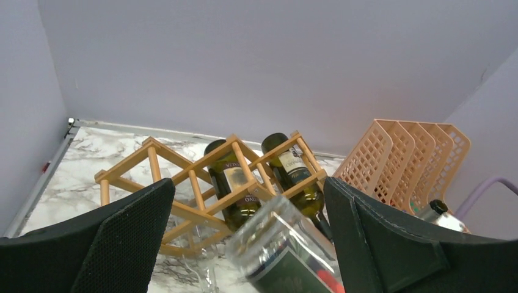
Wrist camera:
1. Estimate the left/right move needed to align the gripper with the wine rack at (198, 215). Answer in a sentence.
For the fingers to line up with the wine rack at (198, 215), the hand should shift 0.094 meters left.
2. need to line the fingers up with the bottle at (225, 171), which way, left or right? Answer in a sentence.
Horizontally, the bottle at (225, 171) is offset from the gripper to the left.
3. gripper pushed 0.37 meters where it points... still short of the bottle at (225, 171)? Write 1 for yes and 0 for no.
0
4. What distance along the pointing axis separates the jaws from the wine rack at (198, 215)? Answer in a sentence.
Looking down the gripper's axis, the fingertips are behind the wine rack at (198, 215) by 0.115 meters.
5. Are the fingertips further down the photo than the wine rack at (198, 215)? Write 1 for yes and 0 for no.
0.
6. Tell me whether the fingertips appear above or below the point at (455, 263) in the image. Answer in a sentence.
In the image, the fingertips are above the point at (455, 263).
